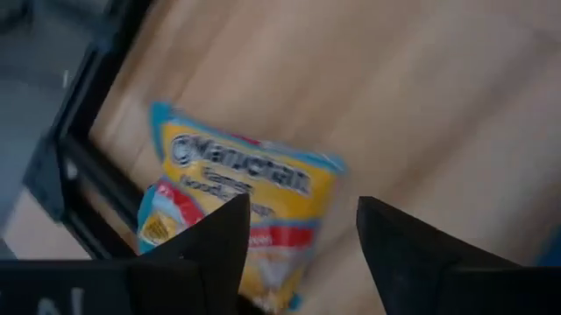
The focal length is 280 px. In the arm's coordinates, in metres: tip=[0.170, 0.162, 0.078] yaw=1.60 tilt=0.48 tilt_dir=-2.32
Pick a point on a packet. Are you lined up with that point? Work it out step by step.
Packet: pixel (219, 164)
Going straight down, the gripper lands at: (343, 186)
Gap right in the picture ≈ -0.066 m
Gap up in the picture ≈ 0.015 m
Picture right, in the arm's axes = (cos(yaw), sin(yaw)) = (cos(1.60), sin(1.60)) = (-0.029, 1.000)
Picture up, in the arm's axes = (-sin(yaw), cos(yaw)) = (-1.000, -0.029)
Move = gap right × picture right + gap up × picture up = -0.066 × (-0.029, 1.000) + 0.015 × (-1.000, -0.029) = (-0.013, -0.066) m
Target = tip + move = (0.170, 0.162) + (-0.013, -0.066) = (0.157, 0.096) m
Length of the move = √((-0.013)² + (-0.066)²) = 0.067 m
Lined up (within 0.02 m)? 0.067 ≥ 0.02, so no
